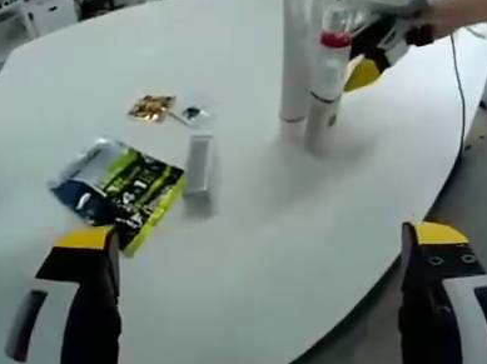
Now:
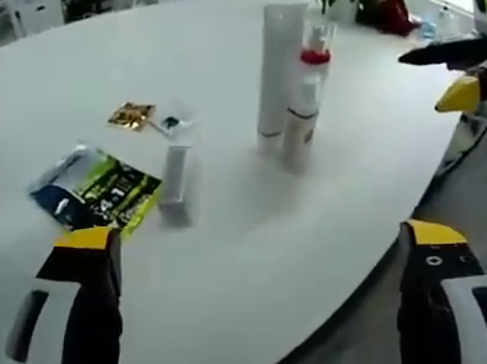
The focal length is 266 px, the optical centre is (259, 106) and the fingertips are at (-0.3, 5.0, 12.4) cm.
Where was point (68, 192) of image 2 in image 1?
[89, 186]
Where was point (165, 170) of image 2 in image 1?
[188, 160]
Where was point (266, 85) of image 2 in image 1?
[287, 71]
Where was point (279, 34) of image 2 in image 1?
[299, 18]
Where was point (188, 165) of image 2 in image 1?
[212, 154]
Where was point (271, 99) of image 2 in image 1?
[292, 85]
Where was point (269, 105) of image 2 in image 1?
[291, 91]
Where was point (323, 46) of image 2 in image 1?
[344, 29]
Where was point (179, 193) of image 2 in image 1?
[203, 182]
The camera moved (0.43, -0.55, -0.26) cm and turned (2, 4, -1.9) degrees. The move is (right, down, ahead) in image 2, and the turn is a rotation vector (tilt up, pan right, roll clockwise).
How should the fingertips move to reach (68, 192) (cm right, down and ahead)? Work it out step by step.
Match in image 1: (89, 186)
Lens distortion: too large to triangulate
Depth ≈ 24.3 cm
Right of the camera ≈ -22.8 cm
Down from the camera ≈ 10.2 cm
From the fingertips = (right, down, depth) − fingertips = (-22.8, 10.2, 24.3) − (-0.3, 5.0, 12.4) = (-22.5, 5.2, 11.9) cm
Is that point where the fingertips would close? no
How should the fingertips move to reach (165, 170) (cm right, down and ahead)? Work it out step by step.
Match in image 1: (188, 160)
Lens distortion: small
Corrected for the turn = (188, 160) rotated by (-2, -4, 1.9) degrees = (165, 168)
Parallax in y = 168 − 170 = -2 px, too small to triangulate
Depth ≈ 26.7 cm
Right of the camera ≈ -10.1 cm
Down from the camera ≈ 6.9 cm
From the fingertips = (right, down, depth) − fingertips = (-10.1, 6.9, 26.7) − (-0.3, 5.0, 12.4) = (-9.8, 1.9, 14.3) cm
Is that point where the fingertips would close? no
